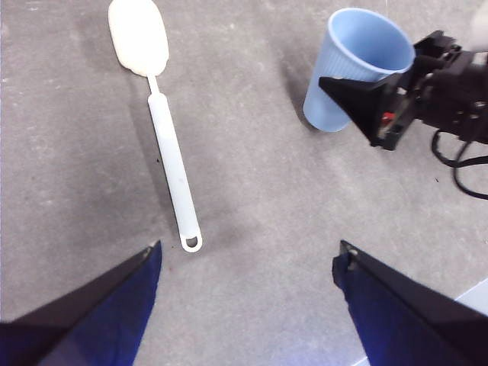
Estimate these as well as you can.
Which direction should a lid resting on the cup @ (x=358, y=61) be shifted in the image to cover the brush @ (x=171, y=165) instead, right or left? Left.
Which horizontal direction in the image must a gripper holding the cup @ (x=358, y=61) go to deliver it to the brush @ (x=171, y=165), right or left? Left.
